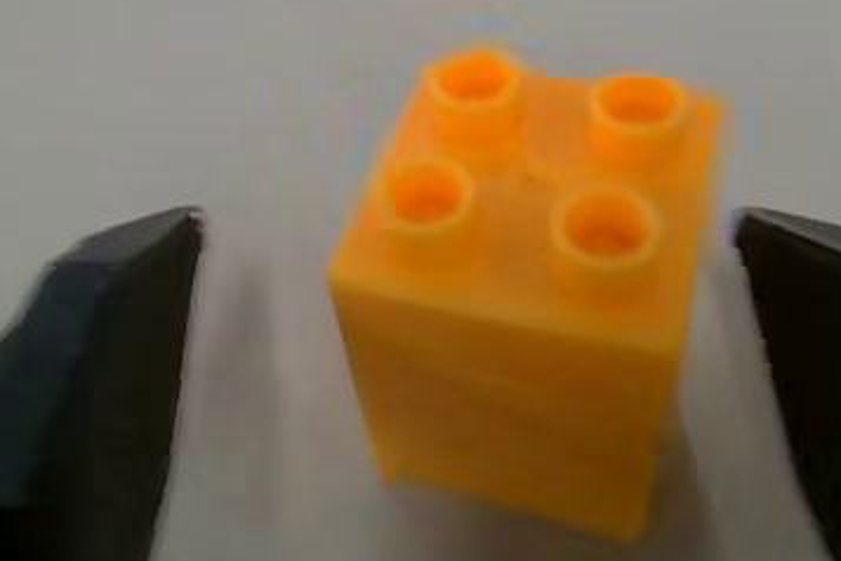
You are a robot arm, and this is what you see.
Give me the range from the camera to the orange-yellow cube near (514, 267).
8.5 cm
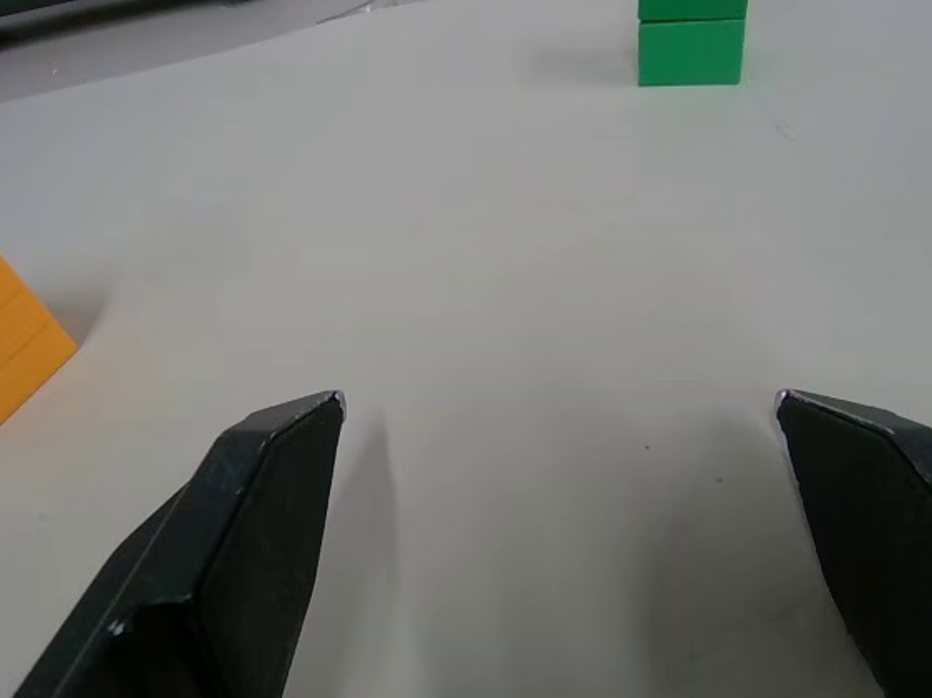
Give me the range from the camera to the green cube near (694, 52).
19.9 cm
